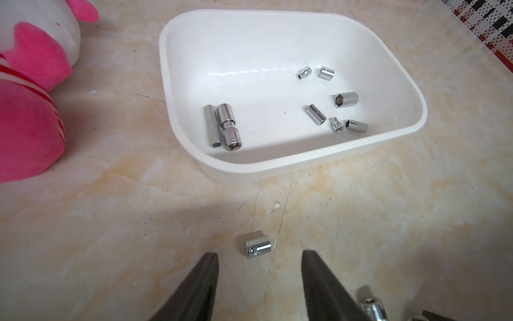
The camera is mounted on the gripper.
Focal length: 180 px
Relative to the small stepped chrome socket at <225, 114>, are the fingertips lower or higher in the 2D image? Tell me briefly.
In the 2D image, the fingertips appear lower than the small stepped chrome socket at <225, 114>.
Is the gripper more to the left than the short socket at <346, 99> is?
yes
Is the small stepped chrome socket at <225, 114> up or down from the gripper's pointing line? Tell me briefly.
Move the gripper up.
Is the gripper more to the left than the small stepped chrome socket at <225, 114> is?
no
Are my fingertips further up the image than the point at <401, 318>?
Yes.
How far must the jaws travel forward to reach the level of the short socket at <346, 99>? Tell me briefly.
18.2cm or so.
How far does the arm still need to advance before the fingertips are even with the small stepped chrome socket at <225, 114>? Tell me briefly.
12.7cm or so.
